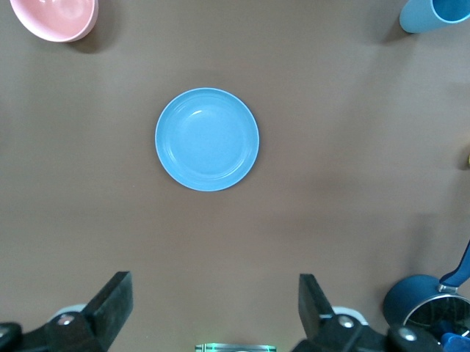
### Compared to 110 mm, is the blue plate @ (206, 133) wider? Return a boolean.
True

